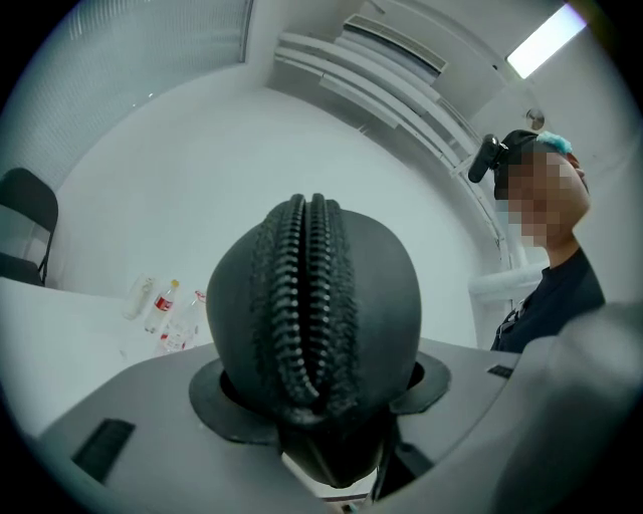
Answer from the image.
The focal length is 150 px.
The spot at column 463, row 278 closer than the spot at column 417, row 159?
Yes
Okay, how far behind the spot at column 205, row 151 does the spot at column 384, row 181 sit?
Something like 37.0 cm.
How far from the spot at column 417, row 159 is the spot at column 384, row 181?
Just about 89.7 cm.
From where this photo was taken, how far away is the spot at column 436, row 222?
Approximately 112.7 cm.
